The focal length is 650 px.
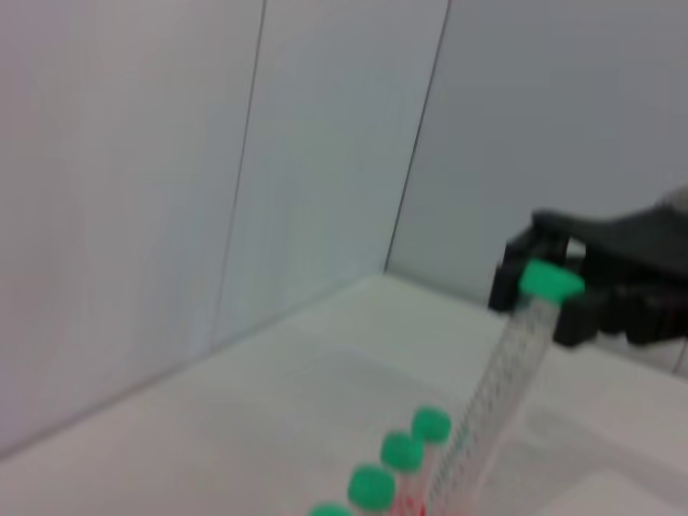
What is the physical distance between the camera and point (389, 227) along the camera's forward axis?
87.8cm

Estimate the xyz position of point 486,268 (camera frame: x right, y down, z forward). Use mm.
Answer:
(194, 9, 849)

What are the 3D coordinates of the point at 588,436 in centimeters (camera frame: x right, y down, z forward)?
(22.6, 15.8, 59.3)

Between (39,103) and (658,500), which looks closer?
(39,103)

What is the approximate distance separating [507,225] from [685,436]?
12.18 inches

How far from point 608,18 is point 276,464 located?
0.578 meters

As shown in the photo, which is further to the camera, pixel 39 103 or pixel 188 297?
pixel 188 297

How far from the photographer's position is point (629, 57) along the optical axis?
71.0cm

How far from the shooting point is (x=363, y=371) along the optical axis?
2.044 feet

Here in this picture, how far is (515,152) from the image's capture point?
0.791m

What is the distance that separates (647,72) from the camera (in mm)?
706

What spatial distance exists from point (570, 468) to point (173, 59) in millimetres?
436

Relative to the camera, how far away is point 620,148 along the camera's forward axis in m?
0.739

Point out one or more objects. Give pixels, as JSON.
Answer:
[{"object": "tube", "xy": [500, 381]}]

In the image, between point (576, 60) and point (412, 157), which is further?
point (412, 157)

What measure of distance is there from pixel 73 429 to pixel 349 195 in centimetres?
38.7

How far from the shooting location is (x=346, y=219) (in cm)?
75.1

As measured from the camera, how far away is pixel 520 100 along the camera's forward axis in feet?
2.533
